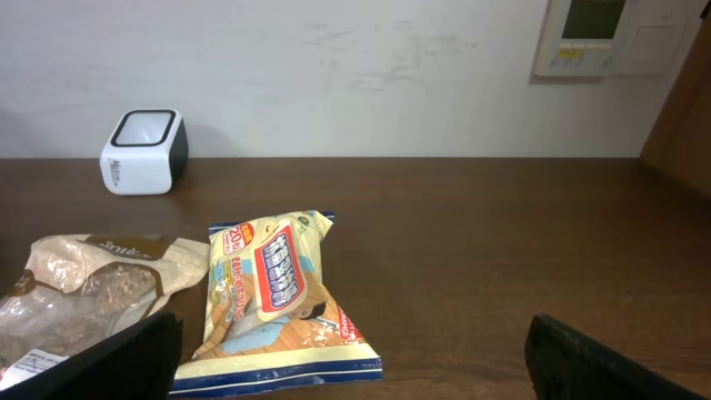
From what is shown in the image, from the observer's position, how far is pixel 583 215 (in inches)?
19.17

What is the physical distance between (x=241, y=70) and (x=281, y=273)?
0.390m

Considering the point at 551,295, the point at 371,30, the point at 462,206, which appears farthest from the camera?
the point at 371,30

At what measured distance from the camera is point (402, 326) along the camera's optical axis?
31.3 centimetres

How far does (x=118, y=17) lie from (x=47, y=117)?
0.217 meters

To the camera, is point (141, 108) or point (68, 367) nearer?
point (68, 367)

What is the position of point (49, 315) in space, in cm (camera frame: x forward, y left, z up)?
(27.3, 23.2, -8.9)

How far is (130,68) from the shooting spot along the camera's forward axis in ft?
1.821

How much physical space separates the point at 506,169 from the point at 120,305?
570 mm

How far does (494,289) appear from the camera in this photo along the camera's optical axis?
35.5cm

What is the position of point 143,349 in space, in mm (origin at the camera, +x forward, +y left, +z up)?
(78, 46, -33)

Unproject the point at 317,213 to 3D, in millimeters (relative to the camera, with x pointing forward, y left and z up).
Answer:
(383, 37, -16)

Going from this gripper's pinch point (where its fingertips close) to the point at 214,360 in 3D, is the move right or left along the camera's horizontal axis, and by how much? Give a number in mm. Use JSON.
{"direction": "left", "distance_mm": 87}

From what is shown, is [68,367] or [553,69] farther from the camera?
[553,69]

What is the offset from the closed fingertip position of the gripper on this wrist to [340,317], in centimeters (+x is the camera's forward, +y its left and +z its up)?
(15.2, 0.8, -4.6)

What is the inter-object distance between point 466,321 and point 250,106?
46.6cm

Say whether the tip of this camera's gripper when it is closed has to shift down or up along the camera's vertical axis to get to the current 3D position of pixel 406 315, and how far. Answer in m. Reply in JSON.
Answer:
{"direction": "down", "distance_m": 0.070}

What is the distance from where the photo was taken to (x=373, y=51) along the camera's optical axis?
1.847 ft

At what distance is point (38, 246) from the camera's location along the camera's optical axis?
0.311 meters

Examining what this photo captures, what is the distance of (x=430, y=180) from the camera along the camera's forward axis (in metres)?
0.565

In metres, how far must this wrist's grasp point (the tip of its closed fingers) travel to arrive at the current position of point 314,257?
0.224

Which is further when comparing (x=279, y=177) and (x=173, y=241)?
(x=279, y=177)

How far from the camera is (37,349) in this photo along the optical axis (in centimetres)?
25.8

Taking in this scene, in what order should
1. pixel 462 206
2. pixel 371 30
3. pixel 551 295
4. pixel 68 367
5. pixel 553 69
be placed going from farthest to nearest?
pixel 553 69 → pixel 371 30 → pixel 462 206 → pixel 551 295 → pixel 68 367

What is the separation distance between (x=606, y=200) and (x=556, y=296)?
0.264 meters

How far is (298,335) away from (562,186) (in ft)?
1.641

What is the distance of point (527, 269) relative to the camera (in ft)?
1.255
